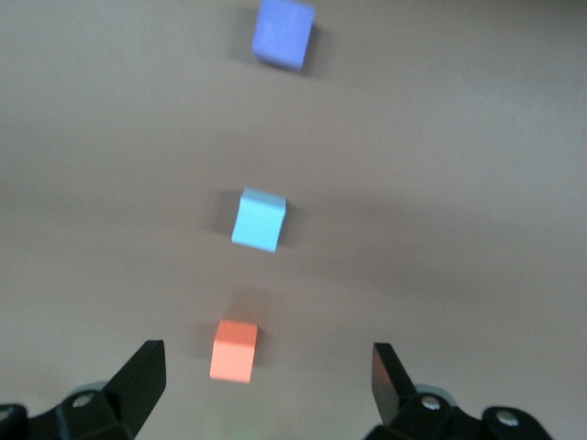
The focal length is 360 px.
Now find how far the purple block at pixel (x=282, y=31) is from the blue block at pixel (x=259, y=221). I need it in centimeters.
Around 22.6 cm.

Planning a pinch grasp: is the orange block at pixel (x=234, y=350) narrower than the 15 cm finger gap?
Yes.

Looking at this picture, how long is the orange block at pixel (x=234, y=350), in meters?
Around 0.088 m.

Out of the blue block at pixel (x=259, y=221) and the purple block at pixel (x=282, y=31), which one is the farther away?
The blue block.

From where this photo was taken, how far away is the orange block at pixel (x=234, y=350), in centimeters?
Around 52.1 cm.

